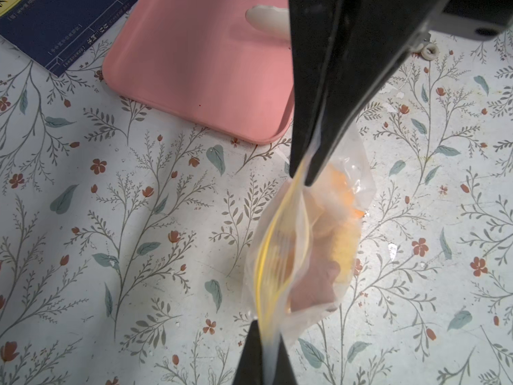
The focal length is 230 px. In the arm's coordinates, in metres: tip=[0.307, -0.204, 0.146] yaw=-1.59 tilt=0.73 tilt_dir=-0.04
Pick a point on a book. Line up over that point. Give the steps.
Book: at (53, 32)
Spot straight below the gripper: (259, 294)
Offset right in the image ≈ -0.240 m
Offset up in the image ≈ 0.271 m
Image right, in the arm's axes = (cos(yaw), sin(yaw)) = (cos(-1.59), sin(-1.59)) = (-0.019, -1.000)
Image up, in the arm's axes = (-sin(yaw), cos(yaw)) = (1.000, -0.019)
Move = offset right × image right + offset up × image up = -0.240 × (-0.019, -1.000) + 0.271 × (1.000, -0.019) = (0.276, 0.235) m
New position = tip + move = (0.307, -0.204) + (0.276, 0.235) = (0.583, 0.031) m
Length of the move = √(0.276² + 0.235²) = 0.362 m
Lined up before moving (within 0.02 m)? 0.362 ≥ 0.02, so no
